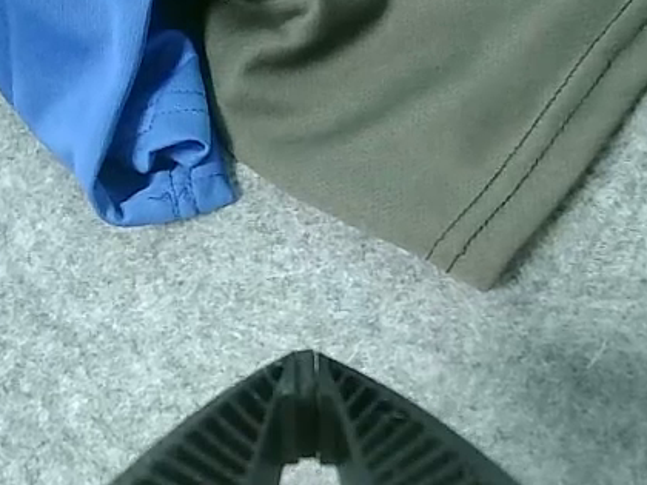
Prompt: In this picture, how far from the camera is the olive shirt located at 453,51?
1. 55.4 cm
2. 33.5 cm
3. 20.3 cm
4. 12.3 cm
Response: 3

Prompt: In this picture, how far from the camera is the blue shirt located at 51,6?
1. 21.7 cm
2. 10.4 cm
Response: 1

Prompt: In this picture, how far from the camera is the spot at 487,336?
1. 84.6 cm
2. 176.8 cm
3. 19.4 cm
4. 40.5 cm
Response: 3

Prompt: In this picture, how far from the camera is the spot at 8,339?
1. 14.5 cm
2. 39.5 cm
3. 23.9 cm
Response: 3

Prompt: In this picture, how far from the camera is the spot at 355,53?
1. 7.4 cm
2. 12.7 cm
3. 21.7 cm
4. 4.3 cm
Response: 3

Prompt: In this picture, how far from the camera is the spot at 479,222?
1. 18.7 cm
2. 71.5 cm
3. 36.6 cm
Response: 1

